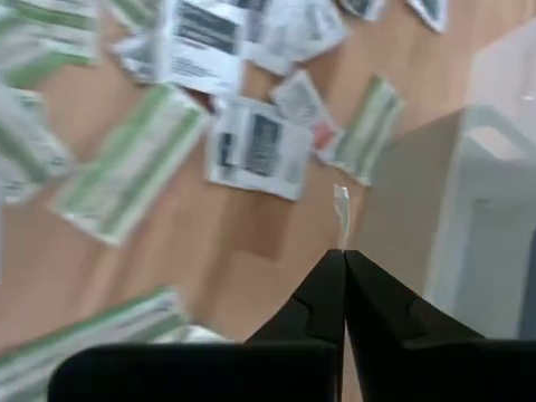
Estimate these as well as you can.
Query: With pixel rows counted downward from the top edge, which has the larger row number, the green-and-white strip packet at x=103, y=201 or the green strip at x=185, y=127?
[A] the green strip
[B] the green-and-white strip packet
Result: [B]
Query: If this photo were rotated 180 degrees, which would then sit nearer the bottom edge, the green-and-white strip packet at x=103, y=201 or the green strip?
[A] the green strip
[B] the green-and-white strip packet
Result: [A]
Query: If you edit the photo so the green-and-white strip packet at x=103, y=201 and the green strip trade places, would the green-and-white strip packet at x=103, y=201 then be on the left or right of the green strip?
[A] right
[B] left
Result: [A]
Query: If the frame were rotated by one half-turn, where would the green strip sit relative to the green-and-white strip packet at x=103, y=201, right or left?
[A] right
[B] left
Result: [B]
